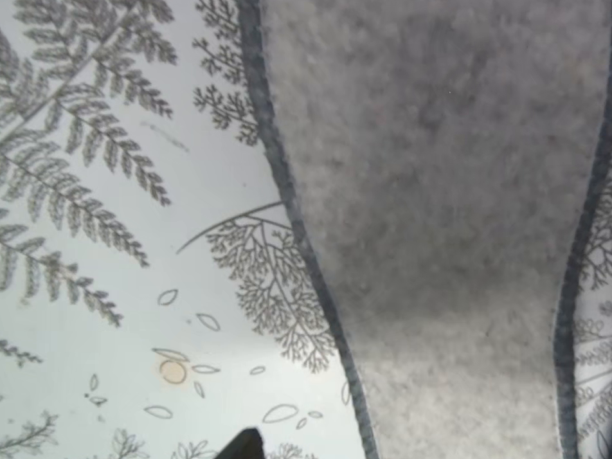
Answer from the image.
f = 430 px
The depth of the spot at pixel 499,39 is 8.3 centimetres.
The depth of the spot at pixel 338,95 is 9.9 centimetres.
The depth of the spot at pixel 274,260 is 11.8 centimetres.
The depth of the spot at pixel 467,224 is 9.8 centimetres.
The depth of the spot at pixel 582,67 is 7.8 centimetres.
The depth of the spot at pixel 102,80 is 11.8 centimetres.
